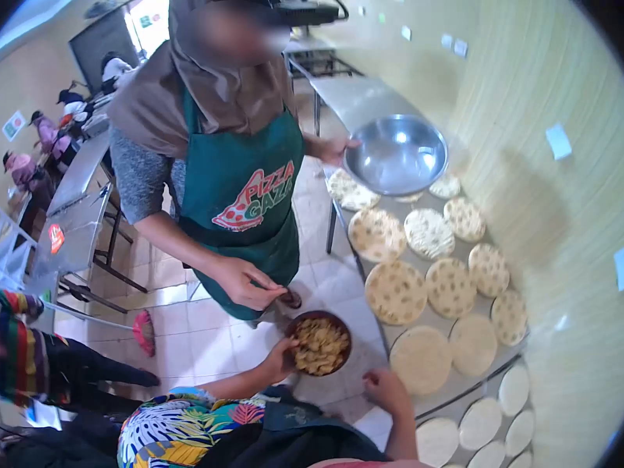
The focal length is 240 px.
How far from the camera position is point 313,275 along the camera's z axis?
58.94 inches

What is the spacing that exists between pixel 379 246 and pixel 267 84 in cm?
56.7

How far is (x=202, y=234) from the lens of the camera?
1.621 feet

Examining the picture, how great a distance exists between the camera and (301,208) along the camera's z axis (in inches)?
70.29

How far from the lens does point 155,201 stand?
0.41 metres

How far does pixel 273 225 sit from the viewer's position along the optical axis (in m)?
0.61

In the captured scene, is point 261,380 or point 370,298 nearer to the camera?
point 261,380

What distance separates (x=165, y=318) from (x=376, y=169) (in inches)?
60.29

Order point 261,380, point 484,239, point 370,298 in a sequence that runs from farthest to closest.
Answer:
point 484,239, point 370,298, point 261,380

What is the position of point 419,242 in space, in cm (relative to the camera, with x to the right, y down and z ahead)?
(36.4, 2.5, 75.7)

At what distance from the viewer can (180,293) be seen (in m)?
1.41

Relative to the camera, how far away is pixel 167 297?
1393 mm

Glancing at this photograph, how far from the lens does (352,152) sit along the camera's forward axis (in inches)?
23.07

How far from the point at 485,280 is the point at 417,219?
34.2cm

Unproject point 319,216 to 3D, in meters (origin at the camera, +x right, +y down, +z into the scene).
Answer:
(0.053, -0.127, 1.750)

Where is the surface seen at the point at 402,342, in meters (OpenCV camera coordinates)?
(0.257, 0.297, 0.587)

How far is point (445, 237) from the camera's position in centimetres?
76.1

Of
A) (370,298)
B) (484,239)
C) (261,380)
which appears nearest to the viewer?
(261,380)

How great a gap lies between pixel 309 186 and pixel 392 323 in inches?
56.68

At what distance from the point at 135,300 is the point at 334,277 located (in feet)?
4.74

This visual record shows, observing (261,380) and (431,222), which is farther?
(431,222)

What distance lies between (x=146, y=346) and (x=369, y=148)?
1.68 metres
